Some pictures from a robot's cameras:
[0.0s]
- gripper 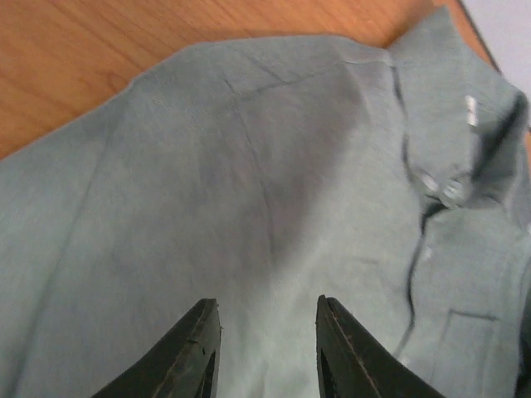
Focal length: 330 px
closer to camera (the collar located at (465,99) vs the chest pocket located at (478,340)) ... collar
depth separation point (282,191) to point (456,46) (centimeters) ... 3.9
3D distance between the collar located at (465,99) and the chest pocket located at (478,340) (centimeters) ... 23.5
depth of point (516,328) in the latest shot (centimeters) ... 34.9
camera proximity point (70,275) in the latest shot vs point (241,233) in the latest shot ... point (70,275) in the latest shot
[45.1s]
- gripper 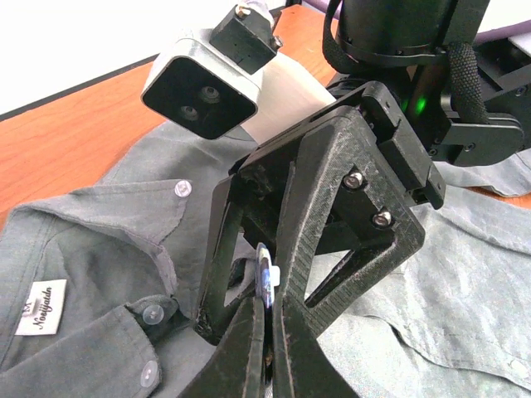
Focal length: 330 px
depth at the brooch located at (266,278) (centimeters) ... 9.4
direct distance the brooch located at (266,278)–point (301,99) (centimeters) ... 9.0
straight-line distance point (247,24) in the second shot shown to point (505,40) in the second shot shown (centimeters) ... 19.2
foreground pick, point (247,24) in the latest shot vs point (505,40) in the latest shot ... point (247,24) in the latest shot
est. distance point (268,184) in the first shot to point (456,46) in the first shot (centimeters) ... 15.3
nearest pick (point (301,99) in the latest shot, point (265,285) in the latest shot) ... point (265,285) in the latest shot
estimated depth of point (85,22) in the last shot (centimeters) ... 35.5
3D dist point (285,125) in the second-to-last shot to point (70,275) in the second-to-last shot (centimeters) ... 11.3
